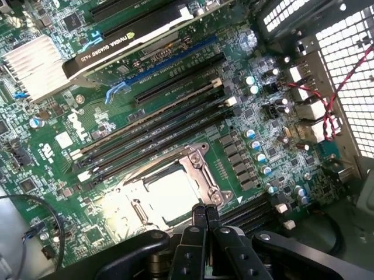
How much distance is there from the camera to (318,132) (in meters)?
0.198

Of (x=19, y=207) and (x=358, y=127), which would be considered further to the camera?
(x=19, y=207)

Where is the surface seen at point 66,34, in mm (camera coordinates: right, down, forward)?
(-107, -96, 202)

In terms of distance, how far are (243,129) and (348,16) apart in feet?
0.376

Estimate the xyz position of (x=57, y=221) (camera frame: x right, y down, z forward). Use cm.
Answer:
(-11.6, 7.1, 20.4)

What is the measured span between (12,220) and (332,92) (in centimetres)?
33.1

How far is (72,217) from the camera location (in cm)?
22.6

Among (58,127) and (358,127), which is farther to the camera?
(58,127)

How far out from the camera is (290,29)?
0.574 feet

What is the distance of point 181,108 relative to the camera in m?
0.216

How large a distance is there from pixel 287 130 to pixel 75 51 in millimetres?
211

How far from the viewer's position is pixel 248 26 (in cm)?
21.0

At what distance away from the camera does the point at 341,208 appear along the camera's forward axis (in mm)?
231

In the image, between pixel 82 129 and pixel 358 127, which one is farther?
pixel 82 129

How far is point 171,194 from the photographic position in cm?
22.0

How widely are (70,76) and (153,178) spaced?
0.115 metres

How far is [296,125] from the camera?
0.225m

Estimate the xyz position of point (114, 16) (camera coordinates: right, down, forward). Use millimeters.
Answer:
(-64, -112, 202)

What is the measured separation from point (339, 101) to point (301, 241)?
135 mm

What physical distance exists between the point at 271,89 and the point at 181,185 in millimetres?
122

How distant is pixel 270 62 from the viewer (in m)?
0.216
